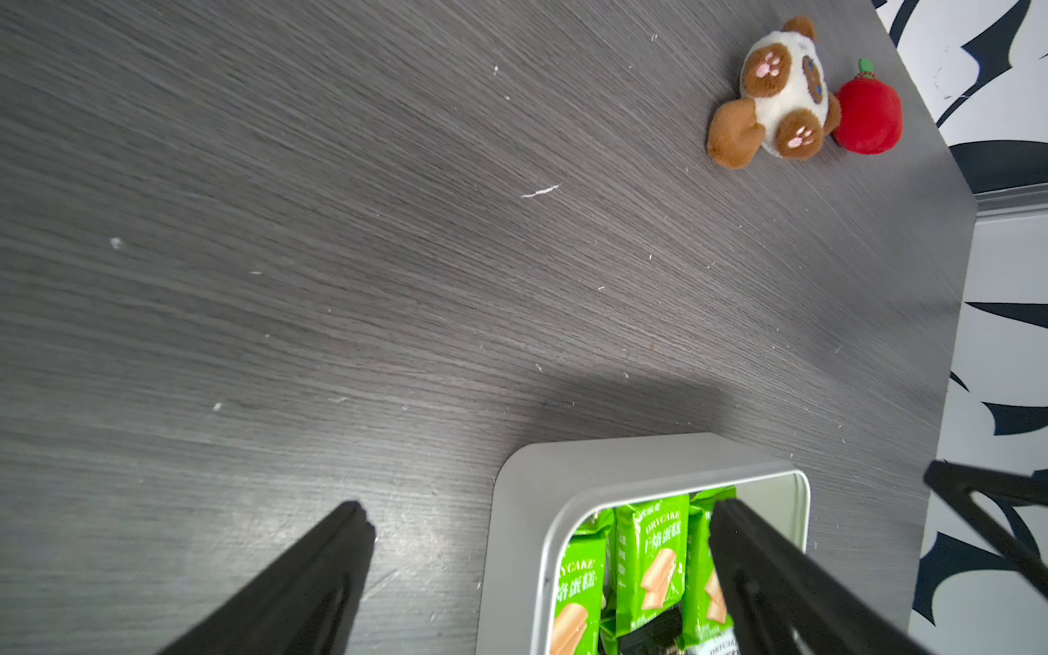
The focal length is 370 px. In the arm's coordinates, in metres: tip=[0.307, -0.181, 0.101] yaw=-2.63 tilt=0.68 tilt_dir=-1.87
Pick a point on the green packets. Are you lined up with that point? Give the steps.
Green packets: pixel (651, 557)
Going straight down, the gripper lands at: (436, 432)
Error right in the picture ≈ 0.098 m
Error up in the picture ≈ -0.066 m
Picture right, in the arm's axes = (cos(yaw), sin(yaw)) = (cos(-2.63), sin(-2.63)) = (-0.872, -0.490)
Picture up, in the arm's axes = (-sin(yaw), cos(yaw)) = (0.490, -0.872)
Move = error right × picture right + error up × picture up = 0.098 × (-0.872, -0.490) + (-0.066) × (0.490, -0.872) = (-0.118, 0.010) m
New position = tip + move = (0.307, -0.181) + (-0.118, 0.010) = (0.189, -0.171) m
Distance to move = √((-0.118)² + 0.010²) = 0.118 m
Lined up (within 0.02 m)? 0.118 ≥ 0.02, so no
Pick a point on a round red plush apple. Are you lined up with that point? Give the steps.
Round red plush apple: pixel (867, 115)
Going straight down, the gripper lands at: (436, 432)
Error right in the picture ≈ 0.357 m
Error up in the picture ≈ 0.205 m
Picture right, in the arm's axes = (cos(yaw), sin(yaw)) = (cos(-2.63), sin(-2.63)) = (-0.872, -0.490)
Picture up, in the arm's axes = (-sin(yaw), cos(yaw)) = (0.490, -0.872)
Move = error right × picture right + error up × picture up = 0.357 × (-0.872, -0.490) + 0.205 × (0.490, -0.872) = (-0.211, -0.354) m
New position = tip + move = (0.307, -0.181) + (-0.211, -0.354) = (0.096, -0.535) m
Distance to move = √((-0.211)² + (-0.354)²) = 0.412 m
Lined up (within 0.02 m)? 0.412 ≥ 0.02, so no
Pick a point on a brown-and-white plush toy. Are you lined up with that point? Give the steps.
Brown-and-white plush toy: pixel (776, 97)
Going straight down, the gripper lands at: (436, 432)
Error right in the picture ≈ 0.214 m
Error up in the picture ≈ 0.181 m
Picture right, in the arm's axes = (cos(yaw), sin(yaw)) = (cos(-2.63), sin(-2.63)) = (-0.872, -0.490)
Picture up, in the arm's axes = (-sin(yaw), cos(yaw)) = (0.490, -0.872)
Move = error right × picture right + error up × picture up = 0.214 × (-0.872, -0.490) + 0.181 × (0.490, -0.872) = (-0.098, -0.263) m
New position = tip + move = (0.307, -0.181) + (-0.098, -0.263) = (0.209, -0.444) m
Distance to move = √((-0.098)² + (-0.263)²) = 0.281 m
Lined up (within 0.02 m)? 0.281 ≥ 0.02, so no
